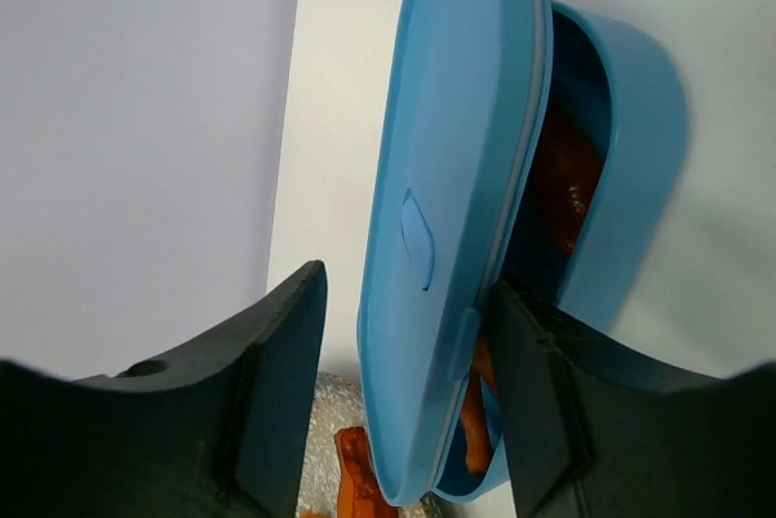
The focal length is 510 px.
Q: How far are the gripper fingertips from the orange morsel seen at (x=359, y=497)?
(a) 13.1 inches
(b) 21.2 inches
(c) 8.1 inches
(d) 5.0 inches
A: (c)
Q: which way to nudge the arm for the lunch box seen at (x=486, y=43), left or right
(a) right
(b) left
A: (a)
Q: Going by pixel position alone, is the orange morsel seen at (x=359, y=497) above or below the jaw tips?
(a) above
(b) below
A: (b)
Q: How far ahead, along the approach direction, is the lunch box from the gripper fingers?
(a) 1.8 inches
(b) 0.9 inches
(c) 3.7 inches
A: (b)
